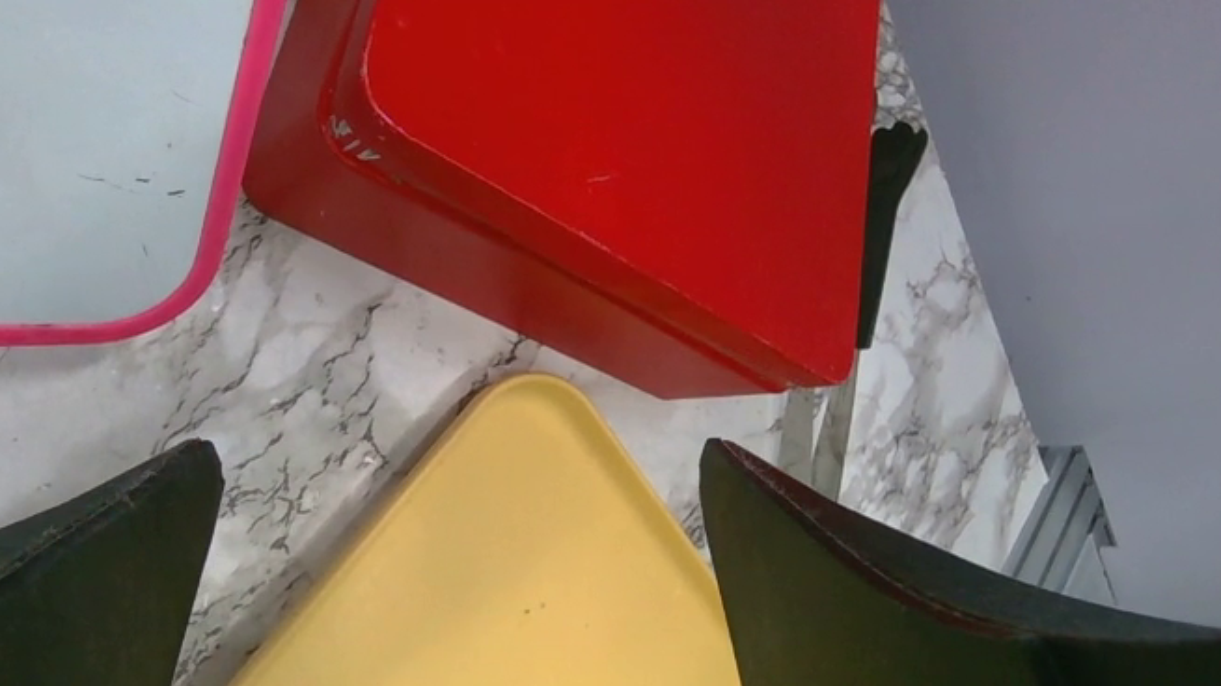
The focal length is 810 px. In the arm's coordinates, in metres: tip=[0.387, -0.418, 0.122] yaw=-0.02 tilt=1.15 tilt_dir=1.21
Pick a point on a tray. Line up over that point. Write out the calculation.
Tray: pixel (502, 658)
Going straight down, the gripper lands at: (255, 470)
Offset right in the image ~ 0.088 m
Offset up in the image ~ -0.061 m
Image right, in the arm's axes = (cos(yaw), sin(yaw)) = (cos(-0.02), sin(-0.02)) = (1.000, -0.020)
Image up, in the arm's axes = (-sin(yaw), cos(yaw)) = (0.020, 1.000)
Move = offset right * image right + offset up * image up = 0.088 * (1.000, -0.020) + (-0.061) * (0.020, 1.000) = (0.087, -0.063) m
New position = tip + move = (0.387, -0.418) + (0.087, -0.063) = (0.474, -0.481) m
Distance to move = sqrt(0.087**2 + (-0.063)**2) = 0.107 m
Lined up before the move (within 0.02 m)? 0.107 >= 0.02, so no
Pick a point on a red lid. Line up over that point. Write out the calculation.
Red lid: pixel (606, 77)
Going straight down, the gripper lands at: (255, 470)
Offset right in the image ~ 0.063 m
Offset up in the image ~ 0.105 m
Image right, in the arm's axes = (cos(yaw), sin(yaw)) = (cos(-0.02), sin(-0.02)) = (1.000, -0.020)
Image up, in the arm's axes = (-sin(yaw), cos(yaw)) = (0.020, 1.000)
Move = offset right * image right + offset up * image up = 0.063 * (1.000, -0.020) + 0.105 * (0.020, 1.000) = (0.065, 0.104) m
New position = tip + move = (0.387, -0.418) + (0.065, 0.104) = (0.452, -0.314) m
Distance to move = sqrt(0.065**2 + 0.104**2) = 0.123 m
Lined up before the move (within 0.02 m)? 0.123 >= 0.02, so no
